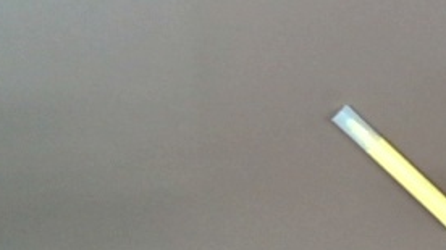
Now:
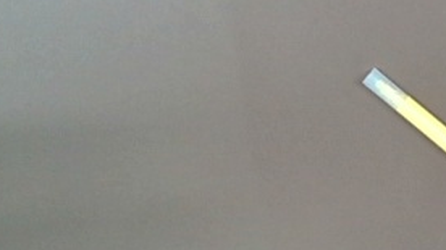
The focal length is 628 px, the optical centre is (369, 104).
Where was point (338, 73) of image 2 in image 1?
[306, 106]
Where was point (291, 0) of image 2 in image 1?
[260, 26]
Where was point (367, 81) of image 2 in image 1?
[337, 118]
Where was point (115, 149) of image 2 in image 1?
[51, 175]
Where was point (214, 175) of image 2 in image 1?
[161, 209]
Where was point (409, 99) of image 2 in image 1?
[381, 140]
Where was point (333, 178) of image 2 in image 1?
[293, 220]
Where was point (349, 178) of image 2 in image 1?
[311, 221]
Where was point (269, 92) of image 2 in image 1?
[228, 123]
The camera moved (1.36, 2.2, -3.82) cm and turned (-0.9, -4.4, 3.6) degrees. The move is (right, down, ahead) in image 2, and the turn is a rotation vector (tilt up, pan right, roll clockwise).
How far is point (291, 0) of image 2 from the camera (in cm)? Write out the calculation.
Same point in image 1: (260, 26)
Lens distortion: small
With the camera's turn undone = (260, 26) rotated by (0.9, 4.4, -3.6) degrees = (304, 22)
Shift in y = 22 - 0 = 22 px
Pixels from centre = 22 - 104 = -82 px
Depth = (focal length × move down - pixels from centre × move ahead) / shift = (628 × 2.2 - (-82) × (-3.82)) / 22 = (1381.6 - 313.24) / 22 = 1068.36 / 22 = 48.6 cm
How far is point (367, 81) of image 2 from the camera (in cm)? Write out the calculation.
Same point in image 1: (337, 118)
Lens distortion: small
With the camera's turn undone = (337, 118) rotated by (0.9, 4.4, -3.6) degrees = (386, 109)
Shift in y = 109 - 81 = 28 px
Pixels from centre = 109 - 104 = 5 px
Depth = (focal length × move down - pixels from centre × move ahead) / shift = (628 × 2.2 - 5 × (-3.82)) / 28 = (1381.6 - (-19.1)) / 28 = 1400.7 / 28 = 50.0 cm
